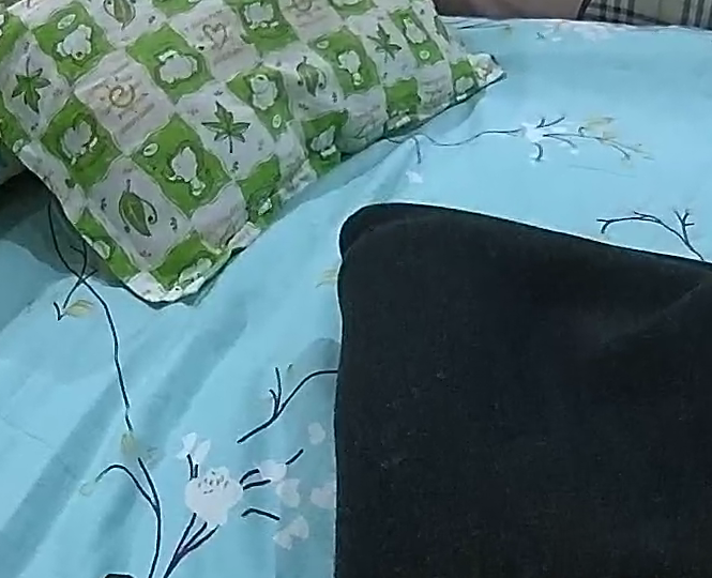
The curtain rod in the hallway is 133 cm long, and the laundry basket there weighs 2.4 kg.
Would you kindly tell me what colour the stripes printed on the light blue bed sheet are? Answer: The light blue sheet isn't striped; it is printed with flowers and branches.
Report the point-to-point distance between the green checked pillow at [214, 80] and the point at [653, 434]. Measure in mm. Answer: 296 mm
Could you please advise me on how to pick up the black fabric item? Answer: Pinch a corner or edge of the fabric gently and lift it slowly, so that the sheet beneath isn't pulled along with it.
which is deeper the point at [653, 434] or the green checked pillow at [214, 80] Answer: the green checked pillow
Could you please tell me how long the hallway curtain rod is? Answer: The hallway curtain rod is 133 cm long.
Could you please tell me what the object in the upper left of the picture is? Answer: A green and white pillow
